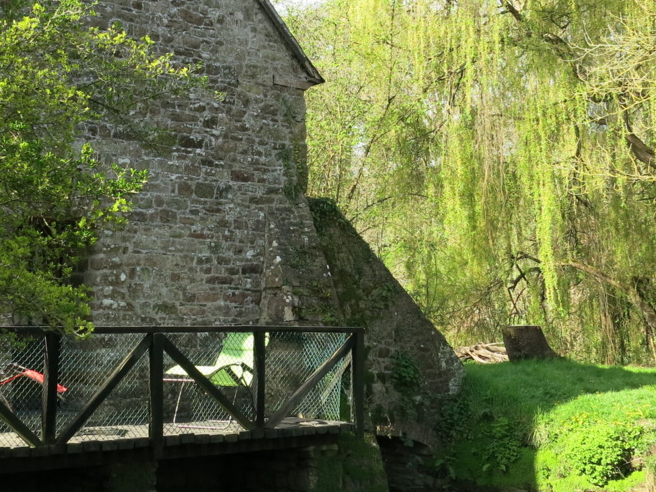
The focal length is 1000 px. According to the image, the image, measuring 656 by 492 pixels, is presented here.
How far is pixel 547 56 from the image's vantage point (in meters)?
15.3

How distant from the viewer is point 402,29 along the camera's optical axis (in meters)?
15.8

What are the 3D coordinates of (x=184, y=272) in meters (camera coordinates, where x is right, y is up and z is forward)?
(-1.64, -0.30, 11.39)

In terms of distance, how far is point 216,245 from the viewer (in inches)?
462

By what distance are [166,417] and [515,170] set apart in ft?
25.5

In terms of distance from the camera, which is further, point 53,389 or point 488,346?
point 488,346

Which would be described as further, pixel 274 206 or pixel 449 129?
pixel 449 129

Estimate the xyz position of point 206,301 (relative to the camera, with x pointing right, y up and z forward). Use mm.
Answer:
(-1404, -638, 11564)

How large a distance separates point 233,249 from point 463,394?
3.74 meters

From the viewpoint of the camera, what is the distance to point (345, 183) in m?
19.5

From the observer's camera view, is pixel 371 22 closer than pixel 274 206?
No

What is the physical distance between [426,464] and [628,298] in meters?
4.68

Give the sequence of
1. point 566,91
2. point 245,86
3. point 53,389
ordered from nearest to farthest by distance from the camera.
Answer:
point 53,389, point 245,86, point 566,91

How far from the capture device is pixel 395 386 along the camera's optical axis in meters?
12.9

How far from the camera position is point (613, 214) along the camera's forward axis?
1528 cm

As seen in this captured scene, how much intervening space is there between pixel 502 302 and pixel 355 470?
22.7 ft

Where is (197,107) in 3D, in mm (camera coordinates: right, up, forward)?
(-1559, 1661, 11783)

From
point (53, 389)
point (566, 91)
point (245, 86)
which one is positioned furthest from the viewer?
point (566, 91)

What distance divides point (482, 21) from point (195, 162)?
5981 mm

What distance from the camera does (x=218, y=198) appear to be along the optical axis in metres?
11.8

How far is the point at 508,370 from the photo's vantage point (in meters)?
14.6

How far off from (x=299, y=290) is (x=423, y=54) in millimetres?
5427

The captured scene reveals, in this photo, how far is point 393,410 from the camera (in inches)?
506
